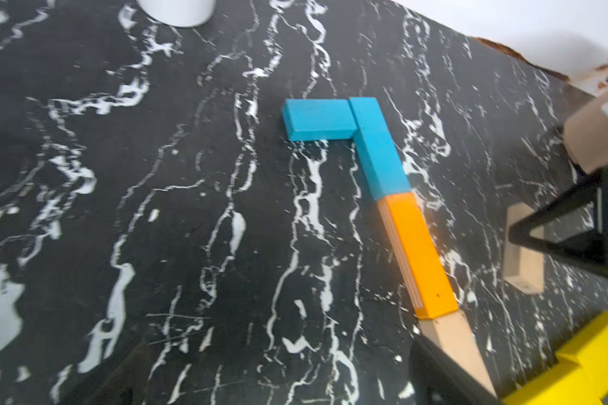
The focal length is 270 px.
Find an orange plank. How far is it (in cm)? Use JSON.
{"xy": [427, 282], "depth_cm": 19.4}
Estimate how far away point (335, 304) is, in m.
0.183
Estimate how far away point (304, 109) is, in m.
0.222
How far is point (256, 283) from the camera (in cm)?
17.4
